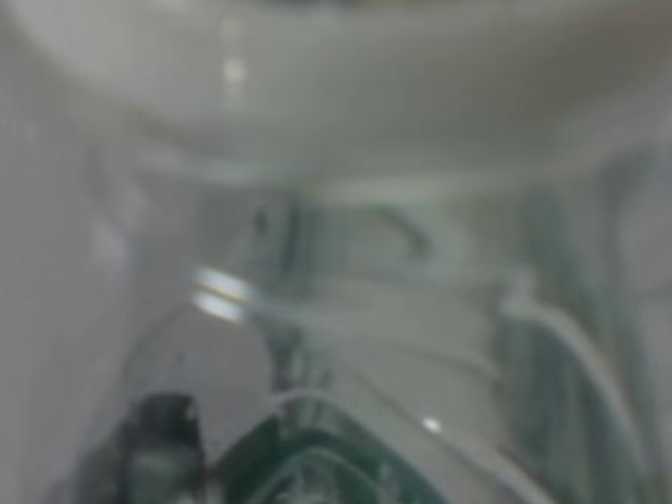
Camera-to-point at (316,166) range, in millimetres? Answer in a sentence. The depth is 252mm.
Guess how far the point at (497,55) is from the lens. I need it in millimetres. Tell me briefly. Maybe 245mm.
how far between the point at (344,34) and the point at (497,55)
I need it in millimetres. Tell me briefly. Just about 43mm.
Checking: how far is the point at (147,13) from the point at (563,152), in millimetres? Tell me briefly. Around 123mm, point to point.
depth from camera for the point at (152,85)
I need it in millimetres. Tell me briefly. About 259mm from the camera.
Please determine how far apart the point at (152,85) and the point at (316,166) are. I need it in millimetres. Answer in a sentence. I'd say 54mm.
